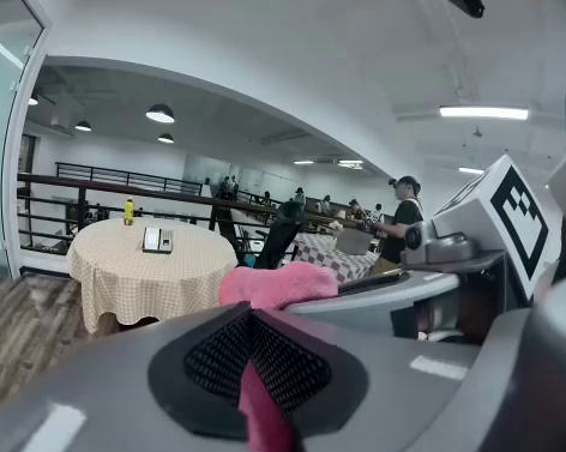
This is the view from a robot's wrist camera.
Find a checked tablecloth. Give the pixel, then the depth in m.
Answer: [145, 273], 0.6 m
At which pixel can you see the yellow bottle, and how far away, in m?
Answer: [127, 210], 1.0 m
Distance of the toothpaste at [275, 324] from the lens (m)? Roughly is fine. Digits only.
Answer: not visible
